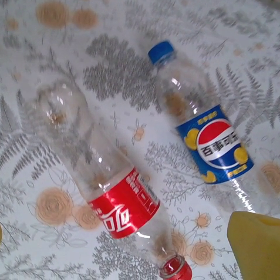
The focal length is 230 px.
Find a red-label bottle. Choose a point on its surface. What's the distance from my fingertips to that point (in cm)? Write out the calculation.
Where the fingertips would meet: at (113, 223), depth ≈ 9.4 cm
Red-label bottle: at (122, 213), depth ≈ 20.7 cm
Forward = object depth - fingertip depth = 20.7 - 9.4 = 11.3 cm
Right of the fingertips ≈ 1.0 cm
Down from the fingertips ≈ 3.3 cm
Straight-line distance = √(forward² + right² + down²) = √(11.3² + 1.0² + 3.3²) = 11.8 cm
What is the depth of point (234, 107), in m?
0.319
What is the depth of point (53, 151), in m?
0.265
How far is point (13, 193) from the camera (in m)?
0.250
